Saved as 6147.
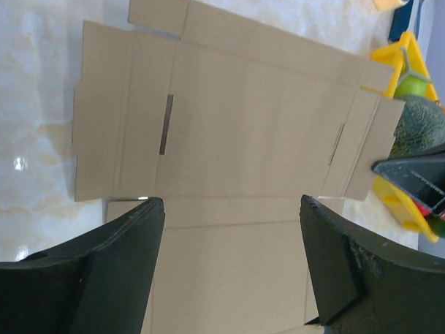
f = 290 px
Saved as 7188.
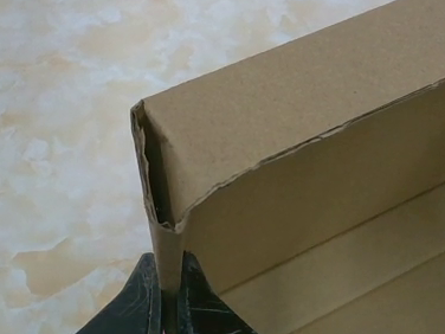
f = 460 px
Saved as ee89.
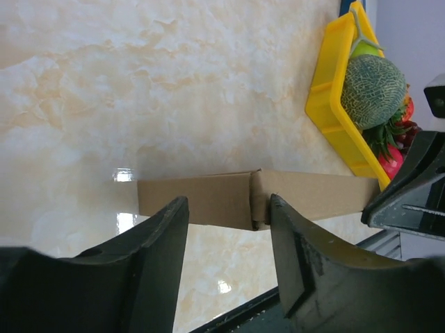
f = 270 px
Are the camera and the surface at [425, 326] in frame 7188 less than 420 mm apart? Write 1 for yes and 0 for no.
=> 1
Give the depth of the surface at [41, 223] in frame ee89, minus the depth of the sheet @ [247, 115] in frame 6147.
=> -67 mm.
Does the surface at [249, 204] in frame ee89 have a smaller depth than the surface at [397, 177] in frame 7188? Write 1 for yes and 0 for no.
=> 1
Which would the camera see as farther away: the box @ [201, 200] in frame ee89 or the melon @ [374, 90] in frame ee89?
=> The melon.
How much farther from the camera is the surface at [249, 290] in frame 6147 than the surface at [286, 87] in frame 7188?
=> 195 mm.
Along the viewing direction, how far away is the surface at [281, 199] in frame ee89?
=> Around 135 mm.
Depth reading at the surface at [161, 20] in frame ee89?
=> Around 265 mm.
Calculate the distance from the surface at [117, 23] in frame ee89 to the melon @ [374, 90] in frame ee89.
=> Around 349 mm.
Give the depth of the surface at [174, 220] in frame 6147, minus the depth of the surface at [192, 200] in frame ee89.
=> 80 mm.
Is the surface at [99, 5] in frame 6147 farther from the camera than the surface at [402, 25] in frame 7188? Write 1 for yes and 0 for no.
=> 1
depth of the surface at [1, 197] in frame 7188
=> Around 244 mm.
